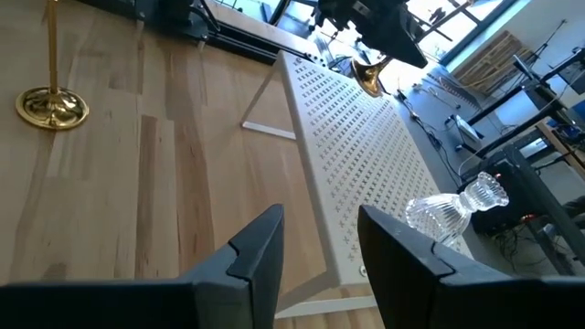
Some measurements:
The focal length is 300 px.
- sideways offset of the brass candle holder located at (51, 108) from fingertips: left by 30.2 cm
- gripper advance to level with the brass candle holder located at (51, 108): 25.0 cm
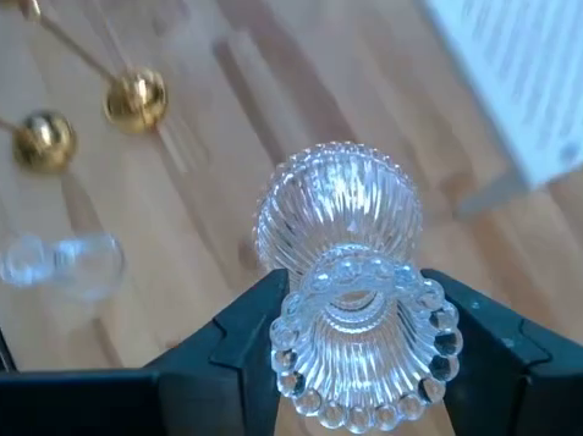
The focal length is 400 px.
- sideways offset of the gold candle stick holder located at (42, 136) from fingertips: left by 30.3 cm
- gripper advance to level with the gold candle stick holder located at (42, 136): 31.4 cm
